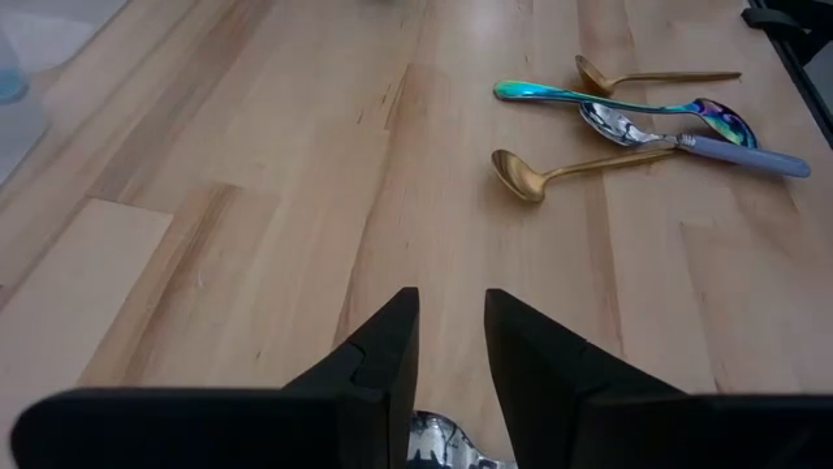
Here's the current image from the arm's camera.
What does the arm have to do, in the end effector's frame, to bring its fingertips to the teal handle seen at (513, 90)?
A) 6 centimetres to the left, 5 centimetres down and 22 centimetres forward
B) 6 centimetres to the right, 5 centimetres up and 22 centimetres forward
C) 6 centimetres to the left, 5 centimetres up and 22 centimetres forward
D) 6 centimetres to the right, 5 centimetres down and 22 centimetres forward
B
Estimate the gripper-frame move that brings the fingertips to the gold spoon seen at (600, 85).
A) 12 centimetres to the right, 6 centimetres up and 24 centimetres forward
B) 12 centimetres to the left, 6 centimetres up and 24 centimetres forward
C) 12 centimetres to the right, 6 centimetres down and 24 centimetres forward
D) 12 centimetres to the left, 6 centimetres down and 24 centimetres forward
A
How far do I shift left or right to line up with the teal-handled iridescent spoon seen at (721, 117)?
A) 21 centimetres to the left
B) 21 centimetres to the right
B
